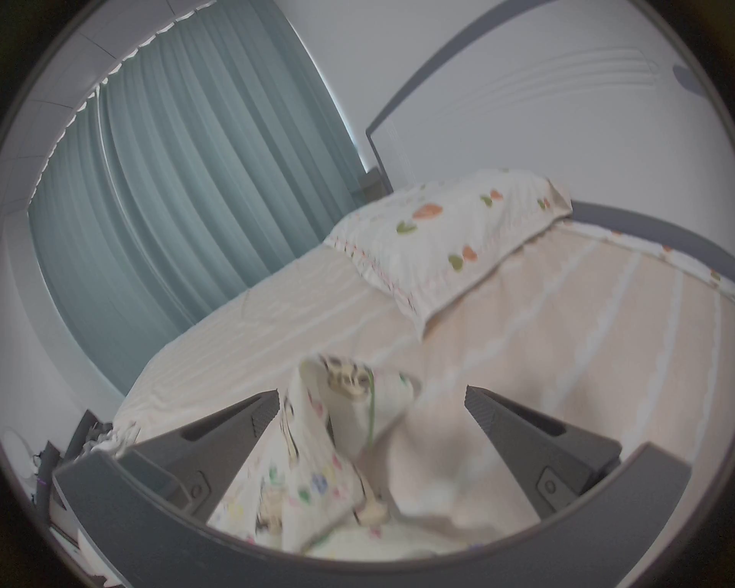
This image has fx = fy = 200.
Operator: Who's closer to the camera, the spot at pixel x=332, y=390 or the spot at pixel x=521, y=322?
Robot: The spot at pixel x=332, y=390
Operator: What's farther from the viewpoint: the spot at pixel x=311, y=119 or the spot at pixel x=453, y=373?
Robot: The spot at pixel x=311, y=119
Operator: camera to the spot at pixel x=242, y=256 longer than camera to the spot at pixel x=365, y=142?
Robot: Yes
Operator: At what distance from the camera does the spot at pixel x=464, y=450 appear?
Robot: 0.109m
